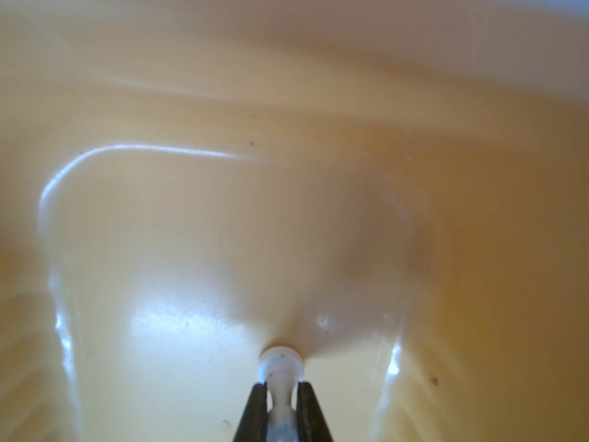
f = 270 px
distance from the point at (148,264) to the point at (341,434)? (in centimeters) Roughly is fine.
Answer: Around 10 centimeters
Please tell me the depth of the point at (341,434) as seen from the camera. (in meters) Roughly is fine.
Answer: Around 0.11 meters
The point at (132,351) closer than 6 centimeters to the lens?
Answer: Nope
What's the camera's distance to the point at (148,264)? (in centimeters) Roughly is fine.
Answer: Around 9 centimeters
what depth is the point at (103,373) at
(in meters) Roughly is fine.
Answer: Around 0.10 meters
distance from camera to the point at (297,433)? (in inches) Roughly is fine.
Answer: Around 3 inches
